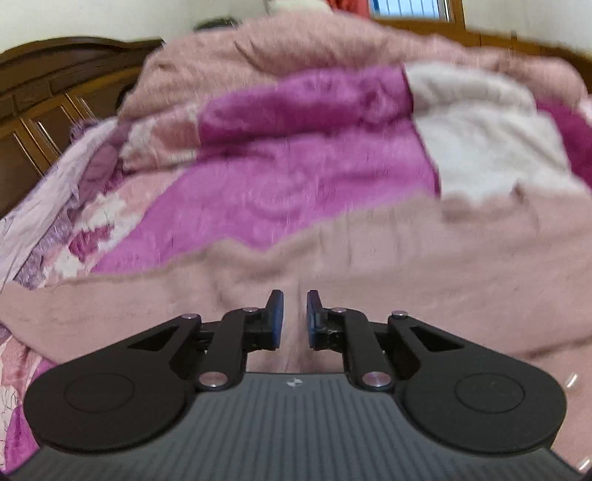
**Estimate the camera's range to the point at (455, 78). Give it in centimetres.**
approx. 38.3 cm

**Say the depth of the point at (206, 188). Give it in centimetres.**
approx. 39.7 cm

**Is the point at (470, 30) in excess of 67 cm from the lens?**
yes

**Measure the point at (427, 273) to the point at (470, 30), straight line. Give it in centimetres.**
approx. 230.3 cm

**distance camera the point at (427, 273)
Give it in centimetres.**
approx. 19.5 cm

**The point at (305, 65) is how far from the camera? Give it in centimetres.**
approx. 53.5 cm

